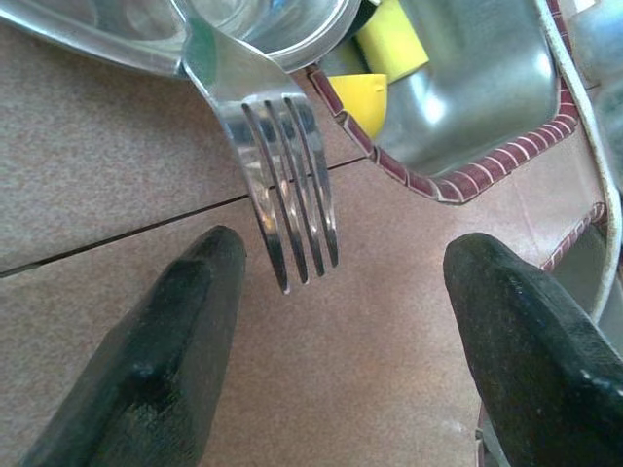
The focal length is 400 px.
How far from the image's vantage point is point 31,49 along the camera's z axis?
8.9 cm

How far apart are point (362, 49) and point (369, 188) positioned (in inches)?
11.77

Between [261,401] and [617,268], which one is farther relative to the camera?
[617,268]

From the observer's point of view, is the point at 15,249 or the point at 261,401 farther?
the point at 261,401

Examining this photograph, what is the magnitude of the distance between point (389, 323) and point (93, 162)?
4.39 inches

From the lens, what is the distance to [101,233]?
92 mm

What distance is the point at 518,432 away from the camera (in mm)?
69

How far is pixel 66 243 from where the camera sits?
8.8 cm

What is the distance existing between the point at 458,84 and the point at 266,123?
0.39 m

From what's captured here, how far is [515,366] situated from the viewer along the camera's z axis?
0.07 metres

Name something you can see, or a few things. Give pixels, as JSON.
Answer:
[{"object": "fork", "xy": [282, 185]}]

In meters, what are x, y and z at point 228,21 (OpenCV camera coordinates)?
(-0.026, -0.063, 0.120)

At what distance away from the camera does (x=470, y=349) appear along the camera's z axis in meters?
0.09

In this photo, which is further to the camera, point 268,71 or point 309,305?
point 309,305

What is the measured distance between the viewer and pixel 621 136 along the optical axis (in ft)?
1.05

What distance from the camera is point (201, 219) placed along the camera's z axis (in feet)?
0.36

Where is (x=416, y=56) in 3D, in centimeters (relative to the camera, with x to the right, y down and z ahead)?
(11.0, -18.0, 41.6)
